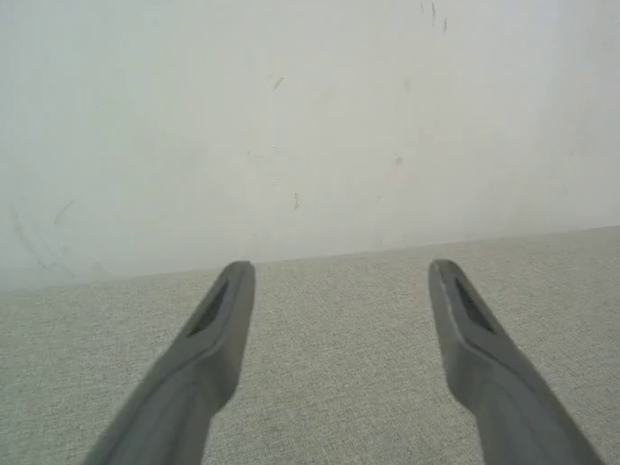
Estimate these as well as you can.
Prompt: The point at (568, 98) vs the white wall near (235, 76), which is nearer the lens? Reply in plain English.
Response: The nearer one is the white wall near (235, 76).

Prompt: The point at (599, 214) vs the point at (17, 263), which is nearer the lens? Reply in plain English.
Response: The nearer one is the point at (17, 263).

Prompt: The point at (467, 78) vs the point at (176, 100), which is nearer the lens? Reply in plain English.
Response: The nearer one is the point at (176, 100).

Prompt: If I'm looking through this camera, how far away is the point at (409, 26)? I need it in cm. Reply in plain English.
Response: That's 45.3 cm.

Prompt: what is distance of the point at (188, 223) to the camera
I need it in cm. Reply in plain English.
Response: The depth is 47.4 cm.

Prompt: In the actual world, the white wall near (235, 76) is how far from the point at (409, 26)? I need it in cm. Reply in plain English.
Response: Close to 19.1 cm.

